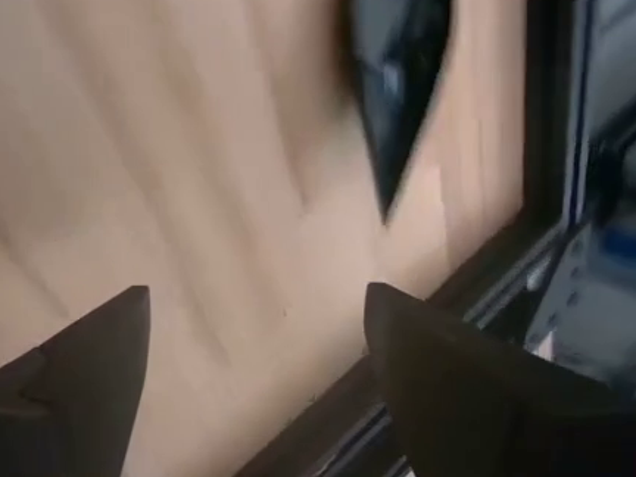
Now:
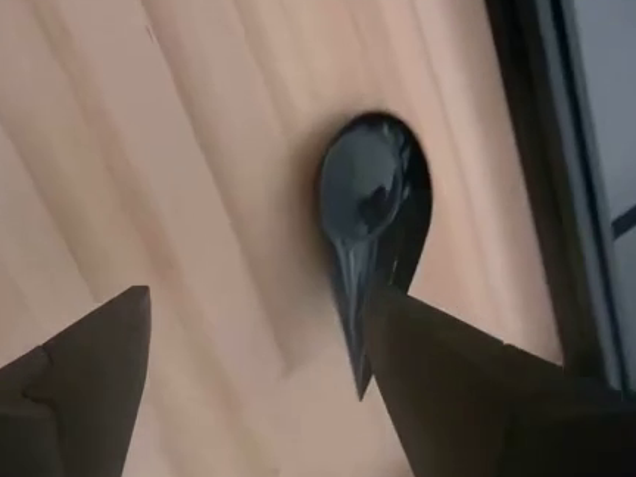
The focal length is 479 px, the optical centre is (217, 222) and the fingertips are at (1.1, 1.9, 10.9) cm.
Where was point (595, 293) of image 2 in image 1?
[569, 149]
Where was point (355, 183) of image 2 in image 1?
out of view
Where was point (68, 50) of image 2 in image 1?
out of view
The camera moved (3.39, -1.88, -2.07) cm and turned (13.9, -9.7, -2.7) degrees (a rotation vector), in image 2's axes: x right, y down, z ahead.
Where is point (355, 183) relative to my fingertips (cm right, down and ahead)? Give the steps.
In image 1: out of view, so can't triangulate
Depth by eye ≈ 16.5 cm
Right of the camera = (x − centre x) × depth / focal length = (355 − 217) × 16.5 / 479 = 4.8 cm
Down from the camera = (y − centre y) × depth / focal length = (183 − 222) × 16.5 / 479 = -1.3 cm
Offset = (right, down, depth) − fingertips = (4.8, -1.3, 16.5) − (1.1, 1.9, 10.9) = (3.7, -3.2, 5.6) cm
Between the fingers? no
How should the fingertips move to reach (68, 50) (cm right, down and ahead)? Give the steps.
In image 1: out of view, so can't triangulate
Depth by eye ≈ 13.4 cm
Right of the camera = (x − centre x) × depth / focal length = (68 − 217) × 13.4 / 479 = -4.2 cm
Down from the camera = (y − centre y) × depth / focal length = (50 − 222) × 13.4 / 479 = -4.8 cm
Offset = (right, down, depth) − fingertips = (-4.2, -4.8, 13.4) − (1.1, 1.9, 10.9) = (-5.3, -6.7, 2.5) cm
Between the fingers? no
